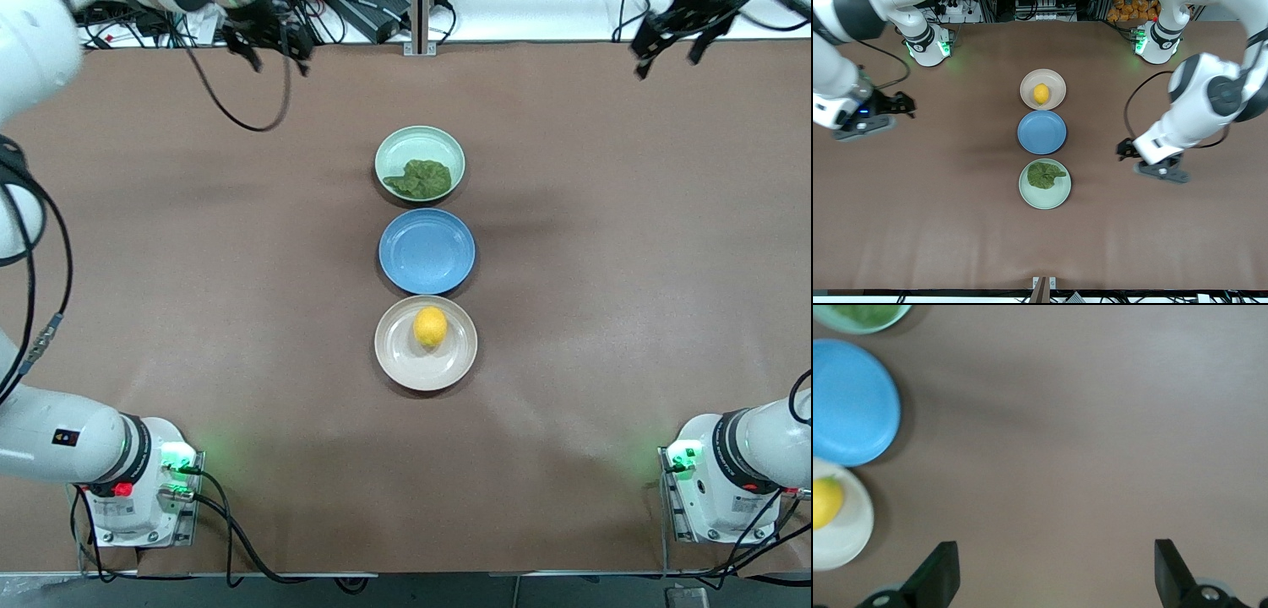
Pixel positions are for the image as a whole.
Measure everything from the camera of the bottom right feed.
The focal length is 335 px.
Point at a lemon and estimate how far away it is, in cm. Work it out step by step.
Location: (818, 501)
Endpoints: (822, 477), (822, 526)
Size in pixels = 526 − 477 = 49 px
True size ≈ 7.9 cm
Distance from the camera = focal length × true size ÷ size in pixels = 335 × 7.9 ÷ 49 = 54.0 cm
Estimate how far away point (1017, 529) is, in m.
0.568
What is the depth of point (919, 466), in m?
0.552
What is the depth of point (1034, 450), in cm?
54.1
